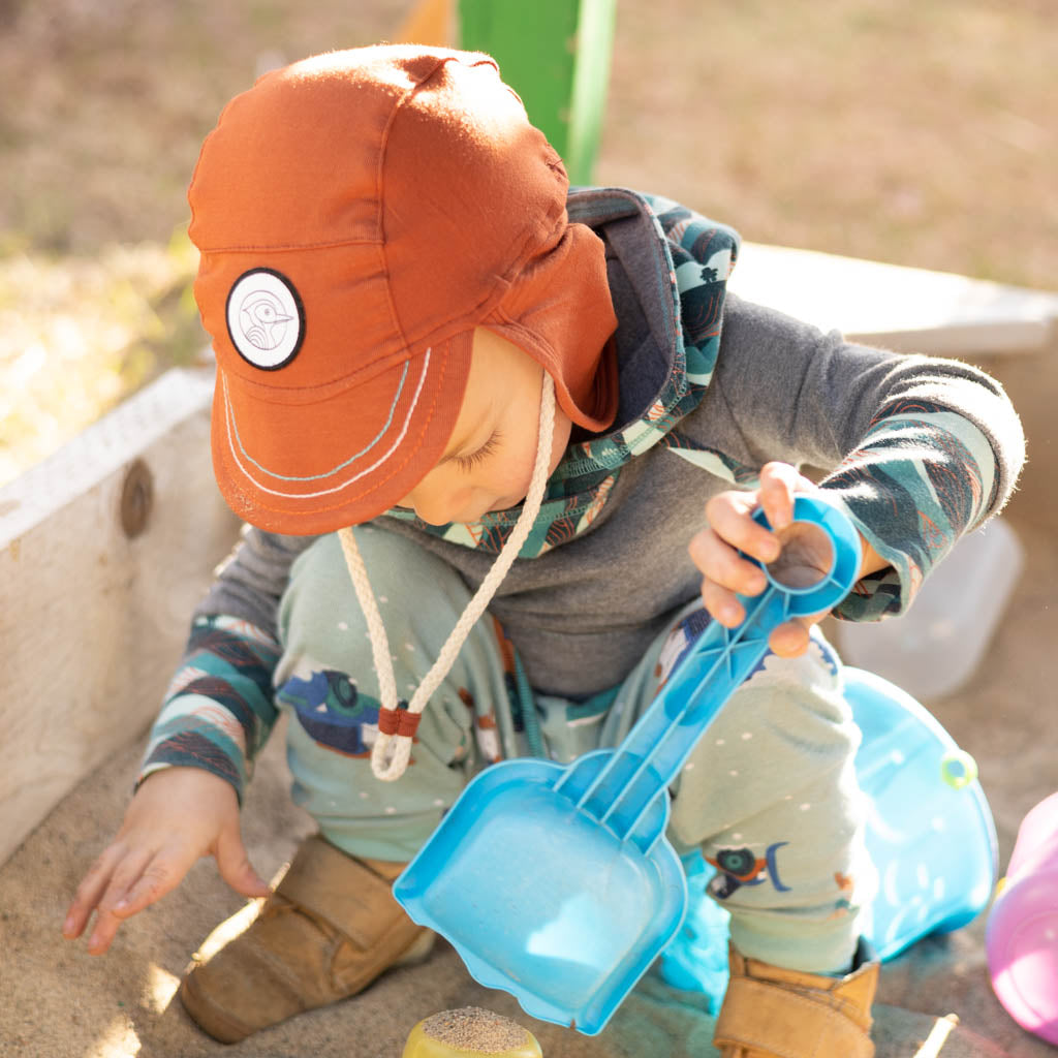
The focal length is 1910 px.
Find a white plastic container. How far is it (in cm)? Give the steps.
Position in the image: (941, 619)
Opposite edges: (882, 676), (1020, 542)
Size in the image = √((1020 - 882)² + (676 - 542)²) = 192 px
Real size ≈ 11.5 cm
Depth = focal length · real size / size in the image = 1910 · 11.5 / 192 = 114.4 cm
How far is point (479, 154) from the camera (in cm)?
67.6
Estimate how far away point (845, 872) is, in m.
0.780
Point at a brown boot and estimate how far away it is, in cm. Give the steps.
Position in the image: (301, 944)
Opposite edges: (188, 1013), (402, 869)
Size in the image = √((402 - 188)² + (1013 - 869)²) = 258 px
Real size ≈ 11.0 cm
Depth = focal length · real size / size in the image = 1910 · 11.0 / 258 = 81.4 cm
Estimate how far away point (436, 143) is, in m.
0.666
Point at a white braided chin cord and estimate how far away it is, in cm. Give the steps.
Position in the image: (468, 616)
Opposite edges: (372, 772), (554, 384)
Size in the image = √((554 - 372)² + (772 - 384)²) = 429 px
Real size ≈ 17.4 cm
Depth = focal length · real size / size in the image = 1910 · 17.4 / 429 = 77.5 cm
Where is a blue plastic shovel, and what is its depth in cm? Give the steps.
Position in the image: (597, 831)
Opposite edges: (478, 978), (842, 518)
Size in the image = √((842 - 478)² + (978 - 518)²) = 587 px
Real size ≈ 22.1 cm
Depth = focal length · real size / size in the image = 1910 · 22.1 / 587 = 71.9 cm
